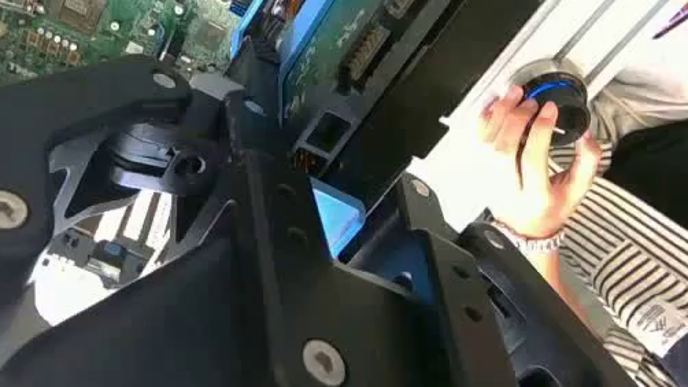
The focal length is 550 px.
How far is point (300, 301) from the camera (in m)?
0.07
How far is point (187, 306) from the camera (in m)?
0.07
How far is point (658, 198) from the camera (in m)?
0.73
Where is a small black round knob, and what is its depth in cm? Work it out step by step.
Location: (562, 88)
Endpoints: (544, 74), (581, 135)
Apparent span = sqrt((581 - 544)**2 + (135 - 74)**2) = 71 px
Physical span ~ 6.1 cm
Distance from the camera = focal length * physical span / apparent span = 550 * 6.1 / 71 = 47.3 cm
